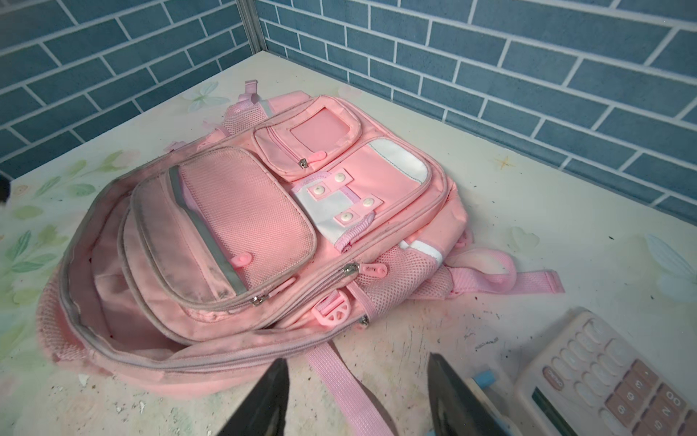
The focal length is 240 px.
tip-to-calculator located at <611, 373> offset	0.238 metres to the right / 0.125 metres down / 0.080 metres forward.
